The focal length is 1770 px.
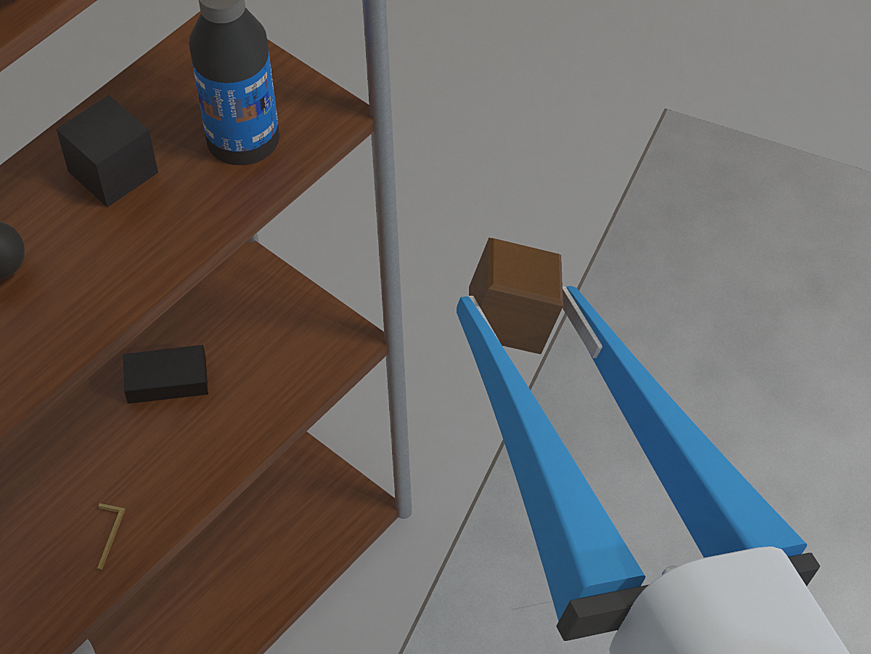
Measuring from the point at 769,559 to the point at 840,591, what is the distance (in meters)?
0.23

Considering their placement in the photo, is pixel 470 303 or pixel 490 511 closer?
pixel 470 303

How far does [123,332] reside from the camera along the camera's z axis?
117.9cm

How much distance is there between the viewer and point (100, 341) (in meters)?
1.18

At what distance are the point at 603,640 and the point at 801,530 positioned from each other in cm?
9.6

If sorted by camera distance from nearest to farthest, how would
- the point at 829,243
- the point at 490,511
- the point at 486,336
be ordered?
1. the point at 486,336
2. the point at 490,511
3. the point at 829,243

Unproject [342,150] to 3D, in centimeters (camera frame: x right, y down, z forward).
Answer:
(-6.7, -12.8, 127.5)

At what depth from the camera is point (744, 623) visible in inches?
18.64

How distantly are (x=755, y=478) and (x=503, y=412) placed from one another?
0.23 metres

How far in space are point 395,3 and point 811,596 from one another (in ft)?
5.79

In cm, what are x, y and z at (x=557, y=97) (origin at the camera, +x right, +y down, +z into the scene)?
(14.5, -27.1, 209.2)

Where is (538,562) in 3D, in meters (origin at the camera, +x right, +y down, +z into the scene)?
(0.041, 0.095, 0.712)

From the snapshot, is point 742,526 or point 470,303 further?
point 470,303

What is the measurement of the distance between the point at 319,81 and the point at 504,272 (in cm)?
76.6

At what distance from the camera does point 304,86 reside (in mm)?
1305

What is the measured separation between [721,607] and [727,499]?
0.06 meters

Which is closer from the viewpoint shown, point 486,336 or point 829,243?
point 486,336

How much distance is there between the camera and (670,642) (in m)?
0.48

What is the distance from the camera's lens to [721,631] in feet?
1.54

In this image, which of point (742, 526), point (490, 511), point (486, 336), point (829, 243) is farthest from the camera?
point (829, 243)

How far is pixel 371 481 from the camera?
1777mm

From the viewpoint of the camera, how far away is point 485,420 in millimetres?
1833

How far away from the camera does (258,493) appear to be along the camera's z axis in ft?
5.81
